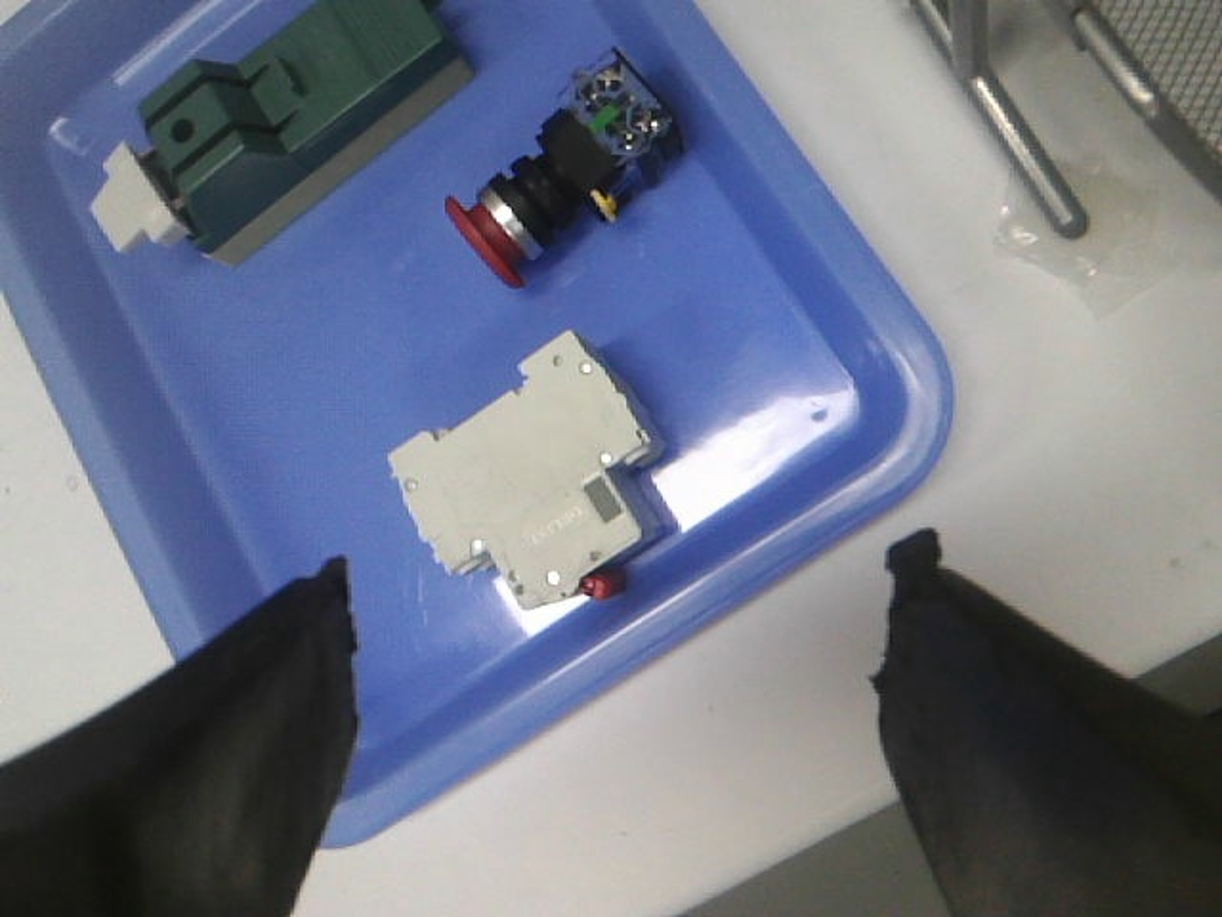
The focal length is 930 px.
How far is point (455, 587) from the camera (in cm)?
32.3
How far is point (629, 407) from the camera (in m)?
0.281
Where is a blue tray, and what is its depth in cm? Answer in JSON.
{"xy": [235, 402], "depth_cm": 34.9}
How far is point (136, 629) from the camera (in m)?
0.354
